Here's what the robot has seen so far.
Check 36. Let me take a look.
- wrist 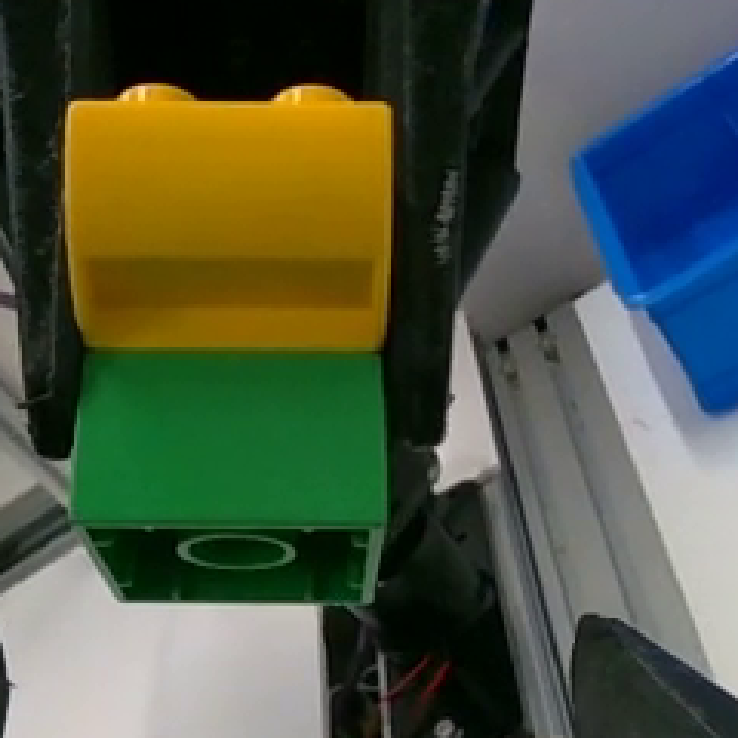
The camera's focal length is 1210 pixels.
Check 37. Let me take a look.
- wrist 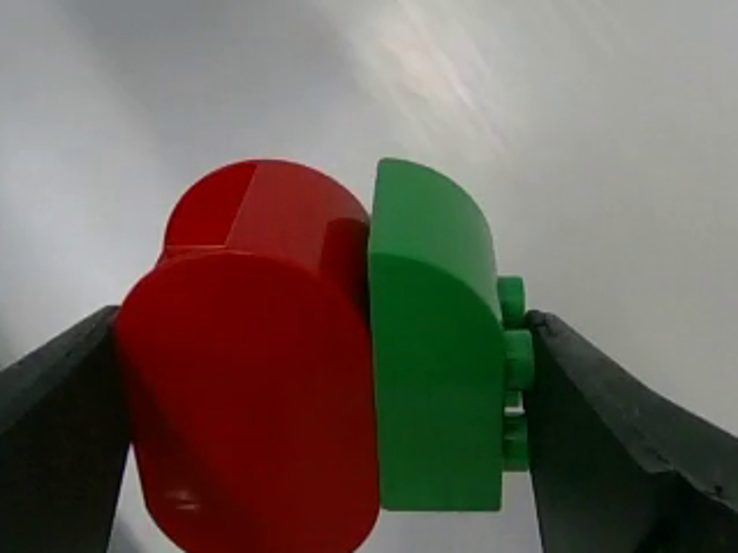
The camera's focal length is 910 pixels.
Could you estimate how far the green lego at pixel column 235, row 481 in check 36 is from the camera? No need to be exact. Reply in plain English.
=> The green lego at pixel column 235, row 481 in check 36 appears at a camera distance of 12 cm.
